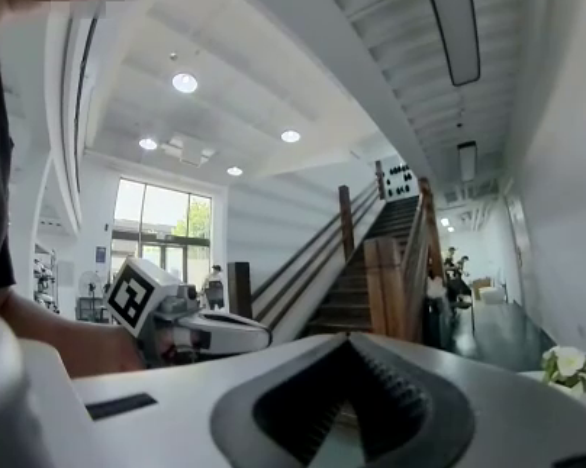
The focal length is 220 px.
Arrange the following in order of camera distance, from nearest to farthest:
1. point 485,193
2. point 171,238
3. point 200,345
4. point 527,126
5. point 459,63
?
point 200,345, point 459,63, point 527,126, point 485,193, point 171,238

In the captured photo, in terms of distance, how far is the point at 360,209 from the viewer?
4306 mm

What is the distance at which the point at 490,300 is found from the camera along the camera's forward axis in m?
3.399

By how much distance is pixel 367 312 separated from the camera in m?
2.188

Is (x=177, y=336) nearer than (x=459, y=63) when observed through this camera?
Yes

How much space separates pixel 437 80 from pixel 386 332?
2.027 m

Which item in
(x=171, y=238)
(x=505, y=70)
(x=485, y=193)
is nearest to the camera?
(x=505, y=70)

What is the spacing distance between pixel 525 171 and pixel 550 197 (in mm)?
705

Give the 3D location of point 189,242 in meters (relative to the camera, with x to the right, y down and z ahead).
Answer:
(-3.022, 0.260, 6.382)

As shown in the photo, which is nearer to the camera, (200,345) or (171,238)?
(200,345)

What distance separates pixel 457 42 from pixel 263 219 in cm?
232.5

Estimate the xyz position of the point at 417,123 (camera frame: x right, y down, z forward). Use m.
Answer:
(1.321, -1.248, 1.975)

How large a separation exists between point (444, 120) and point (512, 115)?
2.738 ft

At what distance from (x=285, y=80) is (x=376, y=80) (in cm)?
350.9

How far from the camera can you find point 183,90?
13.350 ft

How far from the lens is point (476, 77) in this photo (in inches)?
34.48

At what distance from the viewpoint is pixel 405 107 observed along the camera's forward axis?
1.764 metres

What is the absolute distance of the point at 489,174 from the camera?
99.01 inches

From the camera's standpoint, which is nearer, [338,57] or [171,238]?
[338,57]

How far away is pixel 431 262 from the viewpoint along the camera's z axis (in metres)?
2.466

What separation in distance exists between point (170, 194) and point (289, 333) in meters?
5.929

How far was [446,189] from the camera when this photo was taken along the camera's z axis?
11.431ft

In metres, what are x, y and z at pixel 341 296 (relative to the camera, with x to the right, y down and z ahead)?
(0.588, 0.796, 2.654)
